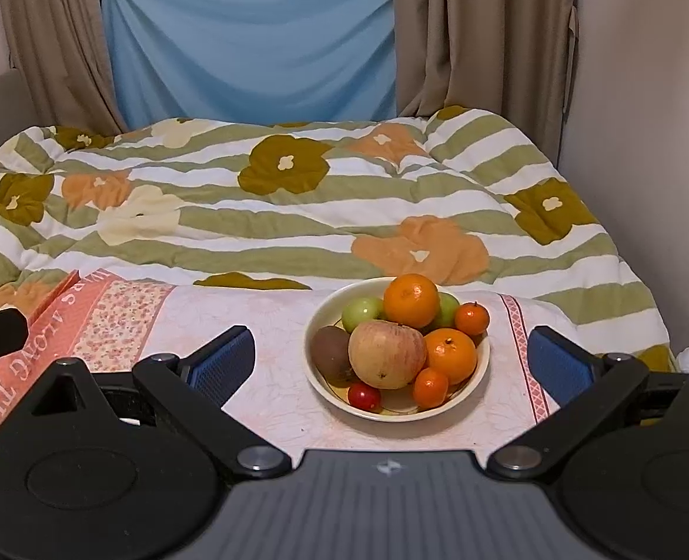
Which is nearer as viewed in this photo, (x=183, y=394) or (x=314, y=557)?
(x=314, y=557)

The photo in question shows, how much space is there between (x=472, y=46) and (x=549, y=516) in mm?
1386

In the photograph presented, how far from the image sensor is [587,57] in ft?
3.68

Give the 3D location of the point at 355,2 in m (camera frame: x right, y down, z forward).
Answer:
(0.021, -0.964, 1.316)

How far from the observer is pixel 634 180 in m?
1.00

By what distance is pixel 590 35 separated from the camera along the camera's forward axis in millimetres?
1067

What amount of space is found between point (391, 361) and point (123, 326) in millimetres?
360

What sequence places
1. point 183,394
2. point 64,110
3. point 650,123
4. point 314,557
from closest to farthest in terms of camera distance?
point 314,557 → point 183,394 → point 650,123 → point 64,110

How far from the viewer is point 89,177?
3.646ft

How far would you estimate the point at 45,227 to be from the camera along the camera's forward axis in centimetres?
99.3

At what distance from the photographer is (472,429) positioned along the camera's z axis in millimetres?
401

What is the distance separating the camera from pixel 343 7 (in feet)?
4.37

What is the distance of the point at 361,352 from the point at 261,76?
1407mm

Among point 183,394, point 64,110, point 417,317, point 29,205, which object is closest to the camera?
point 183,394

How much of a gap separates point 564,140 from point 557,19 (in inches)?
17.55

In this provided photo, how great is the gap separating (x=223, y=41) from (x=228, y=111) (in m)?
0.28

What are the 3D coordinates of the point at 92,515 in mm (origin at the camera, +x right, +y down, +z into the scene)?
(-33, 32, 44)

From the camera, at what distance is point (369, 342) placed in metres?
0.39

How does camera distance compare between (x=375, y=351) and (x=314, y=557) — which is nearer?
(x=314, y=557)

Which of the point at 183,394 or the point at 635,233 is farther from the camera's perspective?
the point at 635,233

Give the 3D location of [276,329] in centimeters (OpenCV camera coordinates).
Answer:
(-8.1, 5.9, 51.5)

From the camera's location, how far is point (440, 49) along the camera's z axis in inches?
45.69

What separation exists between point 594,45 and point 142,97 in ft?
5.52
